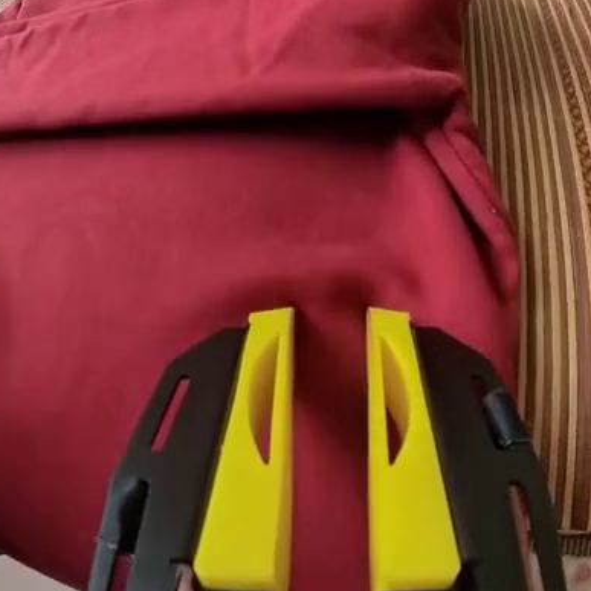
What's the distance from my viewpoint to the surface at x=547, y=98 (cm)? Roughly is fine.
20 centimetres
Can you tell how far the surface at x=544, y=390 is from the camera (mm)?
140 millimetres
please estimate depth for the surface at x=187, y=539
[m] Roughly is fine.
0.06 metres
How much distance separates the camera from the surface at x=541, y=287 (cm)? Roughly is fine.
16 centimetres
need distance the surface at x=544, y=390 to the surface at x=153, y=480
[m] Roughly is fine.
0.14 metres
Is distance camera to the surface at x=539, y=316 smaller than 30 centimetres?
yes
